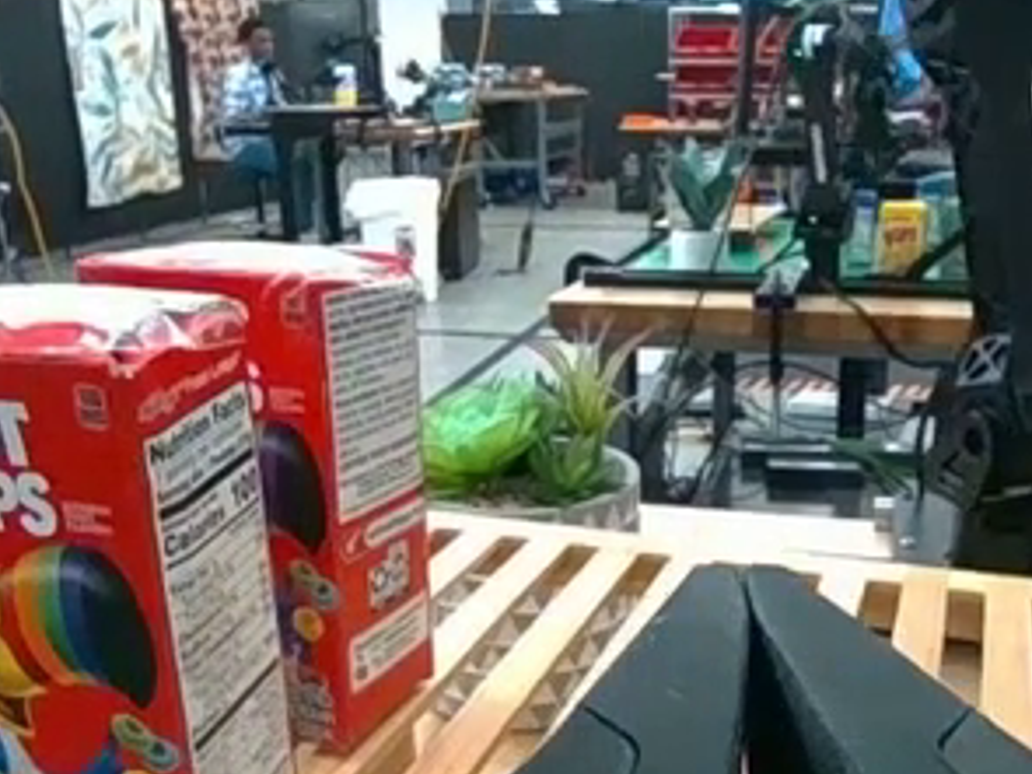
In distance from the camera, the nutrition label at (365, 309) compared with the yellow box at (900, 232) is closer.
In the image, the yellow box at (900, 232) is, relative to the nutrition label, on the right.
